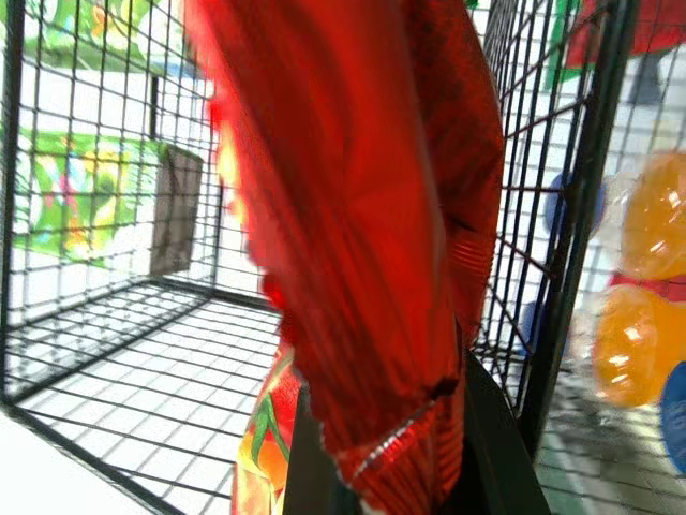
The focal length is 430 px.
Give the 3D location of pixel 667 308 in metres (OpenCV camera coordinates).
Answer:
(0.161, 0.024, 0.209)

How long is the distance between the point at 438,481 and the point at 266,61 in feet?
0.198

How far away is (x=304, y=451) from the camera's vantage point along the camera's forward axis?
0.210 ft

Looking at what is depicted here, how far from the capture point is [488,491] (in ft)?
0.195

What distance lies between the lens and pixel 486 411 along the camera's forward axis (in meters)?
0.069

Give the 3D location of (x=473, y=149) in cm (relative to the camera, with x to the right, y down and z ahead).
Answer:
(2.7, -2.3, 9.0)

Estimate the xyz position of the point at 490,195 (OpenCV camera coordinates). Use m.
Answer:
(0.032, -0.014, 0.094)

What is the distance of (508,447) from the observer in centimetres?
6.5

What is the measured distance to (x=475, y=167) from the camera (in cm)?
9.1

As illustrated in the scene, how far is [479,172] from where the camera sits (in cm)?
9.1

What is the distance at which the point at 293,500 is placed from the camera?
0.061 m

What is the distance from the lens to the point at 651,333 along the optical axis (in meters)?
0.211

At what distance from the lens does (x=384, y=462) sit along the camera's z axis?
0.057 metres
